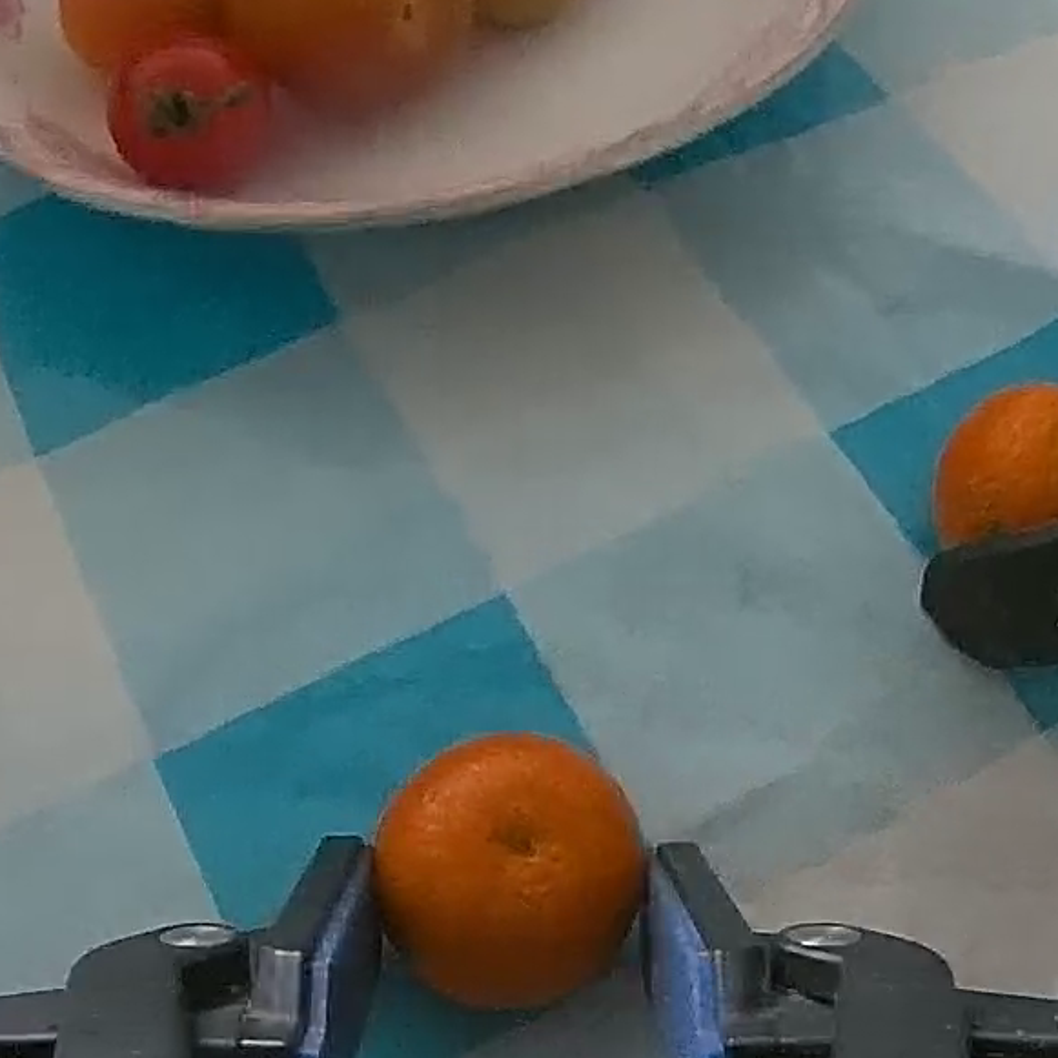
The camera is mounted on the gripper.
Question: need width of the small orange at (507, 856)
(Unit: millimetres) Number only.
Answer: 30

